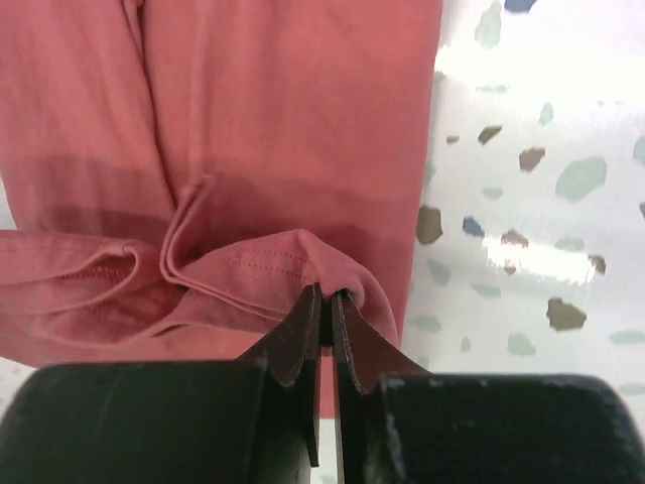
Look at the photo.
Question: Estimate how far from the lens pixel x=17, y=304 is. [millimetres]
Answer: That's 168 mm.

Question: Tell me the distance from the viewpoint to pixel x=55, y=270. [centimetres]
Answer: It's 16.1 cm away.

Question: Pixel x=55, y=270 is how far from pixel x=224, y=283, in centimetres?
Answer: Around 6.8 cm.

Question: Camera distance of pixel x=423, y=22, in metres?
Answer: About 0.154 m from the camera.

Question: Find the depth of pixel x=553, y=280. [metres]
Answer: Approximately 0.181 m.

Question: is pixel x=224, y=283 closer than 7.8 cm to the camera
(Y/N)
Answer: N.

